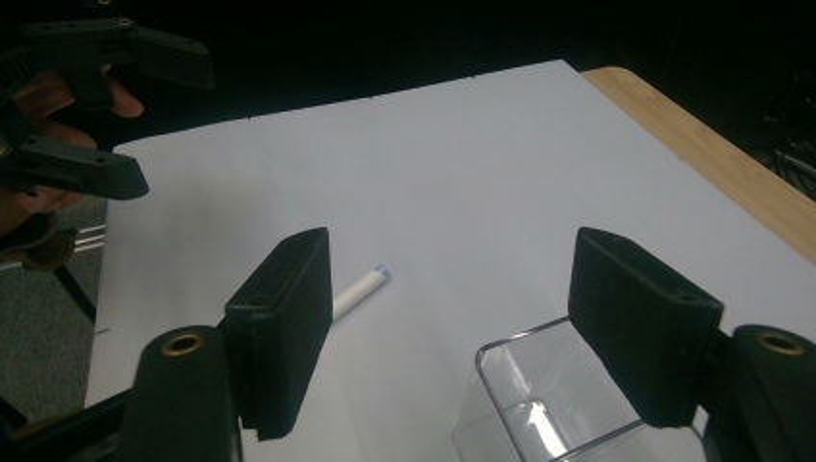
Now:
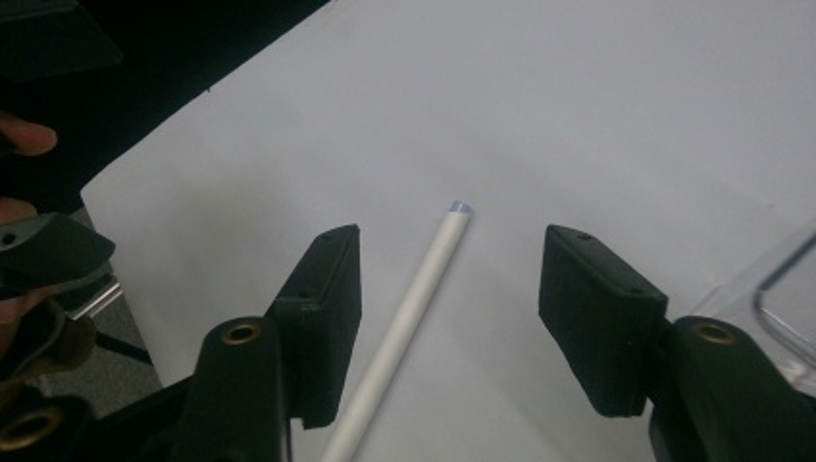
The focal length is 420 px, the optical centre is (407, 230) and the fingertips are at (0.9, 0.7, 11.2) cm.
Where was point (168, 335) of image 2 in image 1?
[128, 300]
